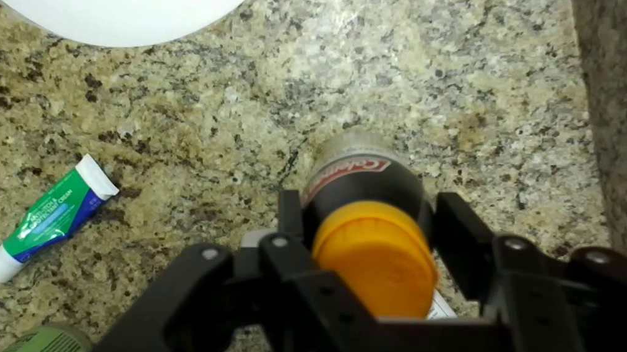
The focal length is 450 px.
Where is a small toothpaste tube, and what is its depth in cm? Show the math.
Pixel: (85, 188)
Edges: (30, 207), (62, 240)
Apparent size = √((62 - 30)² + (240 - 207)²) = 46 px
Actual size ≈ 3.4 cm
Distance from the camera = focal length × actual size / apparent size = 450 × 3.4 / 46 = 33.3 cm
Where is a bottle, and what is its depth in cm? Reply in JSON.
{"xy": [366, 206], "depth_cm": 13.9}
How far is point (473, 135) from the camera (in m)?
0.316
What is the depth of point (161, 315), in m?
0.094
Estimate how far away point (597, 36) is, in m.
0.279
